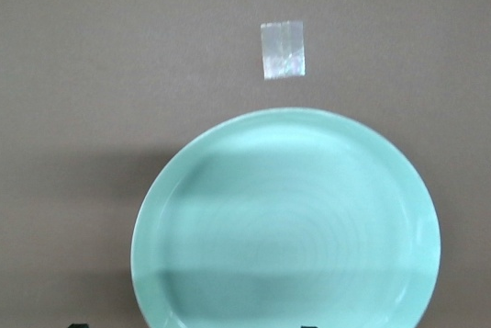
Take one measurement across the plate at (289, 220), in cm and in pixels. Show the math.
True size ≈ 18.8 cm
Opposite edges: (139, 306), (429, 195)
Apparent size = √((429 − 139)² + (306 − 195)²) = 311 px
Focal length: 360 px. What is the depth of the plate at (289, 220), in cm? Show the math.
Distance = focal length × true size / apparent size = 360 × 18.8 / 311 = 21.8 cm
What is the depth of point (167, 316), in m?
0.23
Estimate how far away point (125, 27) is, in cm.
20.0
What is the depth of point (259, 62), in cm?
20.4
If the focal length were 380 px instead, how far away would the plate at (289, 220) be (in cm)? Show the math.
Distance = focal length × true size / apparent size = 380 × 18.8 / 311 = 23.0 cm
